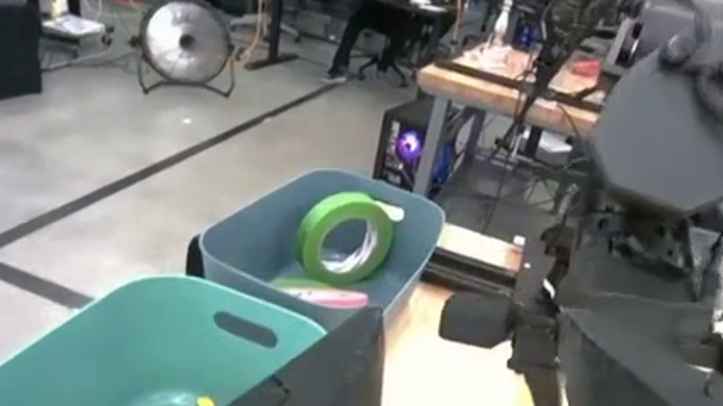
### what depth is the green tape roll at column 349, row 238 at
A. 0.50 m
B. 1.02 m
C. 0.35 m
D. 0.71 m
D.

### Is the separation between the spot at pixel column 341, row 150 and the camera under 1 m?
A. No
B. Yes
A.

### What distance separates the spot at pixel column 16, row 328 from the camera?
A. 1.68 m
B. 1.18 m
C. 0.82 m
A.

### What's farther from the viewpoint: the spot at pixel column 14, row 26 or the spot at pixel column 618, row 284?
A. the spot at pixel column 618, row 284
B. the spot at pixel column 14, row 26
B.

### How far would I have to move to get from the spot at pixel column 138, row 196 to the green tape roll at column 349, row 238 in a straight line?
A. 3.18 m
B. 1.99 m
B.

### Say the depth of the spot at pixel column 439, row 189.
A. 4.95 m
B. 2.59 m
C. 0.71 m
D. 1.35 m
B.

### distance camera the spot at pixel column 242, row 194
A. 2.63 m
B. 3.83 m
C. 5.58 m
A.

